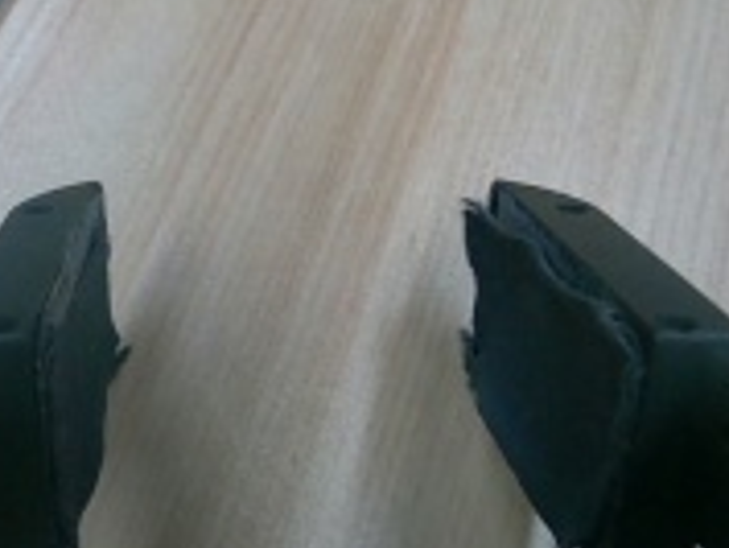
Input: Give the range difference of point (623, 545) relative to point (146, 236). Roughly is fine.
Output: About -35 millimetres.
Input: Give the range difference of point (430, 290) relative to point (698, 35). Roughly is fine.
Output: About -23 millimetres.
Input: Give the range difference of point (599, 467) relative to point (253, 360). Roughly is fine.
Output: About -30 millimetres.
